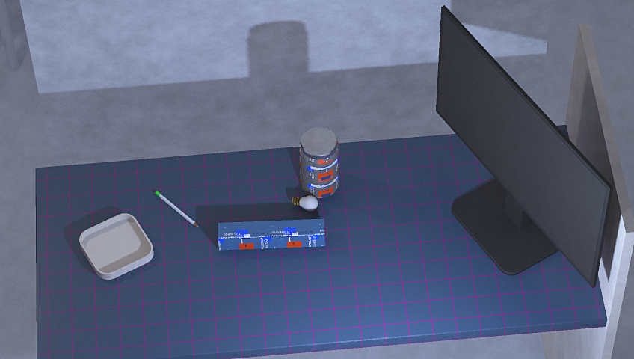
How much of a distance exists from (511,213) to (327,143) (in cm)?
41.0

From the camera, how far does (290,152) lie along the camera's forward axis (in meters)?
4.242

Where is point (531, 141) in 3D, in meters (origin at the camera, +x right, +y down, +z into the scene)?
(0.417, -0.073, 3.830)

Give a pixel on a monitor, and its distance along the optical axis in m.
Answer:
(523,164), 3.908 m

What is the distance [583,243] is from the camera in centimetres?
383.8

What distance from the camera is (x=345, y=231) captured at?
13.505ft

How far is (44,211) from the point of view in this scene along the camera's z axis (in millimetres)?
4159

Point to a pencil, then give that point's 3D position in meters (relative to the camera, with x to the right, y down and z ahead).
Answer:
(176, 209), at (-0.297, 0.062, 4.149)

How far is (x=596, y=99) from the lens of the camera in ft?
12.820

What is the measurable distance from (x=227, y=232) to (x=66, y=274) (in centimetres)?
34.4

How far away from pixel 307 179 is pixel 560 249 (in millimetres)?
555

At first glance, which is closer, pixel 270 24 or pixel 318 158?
pixel 318 158

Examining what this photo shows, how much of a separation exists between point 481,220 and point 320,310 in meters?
0.398

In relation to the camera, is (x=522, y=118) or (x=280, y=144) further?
(x=280, y=144)

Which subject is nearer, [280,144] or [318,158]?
[318,158]

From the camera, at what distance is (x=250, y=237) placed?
4059 millimetres

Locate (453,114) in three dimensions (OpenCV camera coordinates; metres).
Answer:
(0.284, -0.135, 4.097)

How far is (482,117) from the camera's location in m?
3.977

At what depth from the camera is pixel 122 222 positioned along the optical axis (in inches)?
162.79
